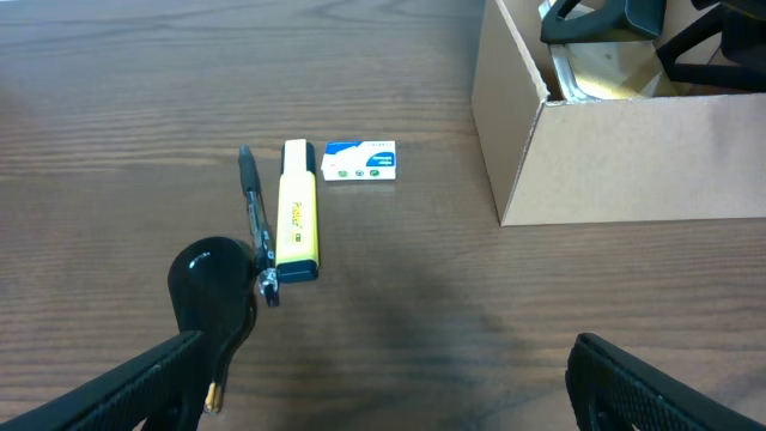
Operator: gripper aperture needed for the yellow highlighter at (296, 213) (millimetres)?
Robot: 25 mm.
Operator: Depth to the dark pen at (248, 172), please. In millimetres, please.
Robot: 283 mm.
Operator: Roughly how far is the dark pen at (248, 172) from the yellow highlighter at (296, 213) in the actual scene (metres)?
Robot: 0.061 m.
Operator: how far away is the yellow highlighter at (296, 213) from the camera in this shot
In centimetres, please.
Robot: 25.0 cm.
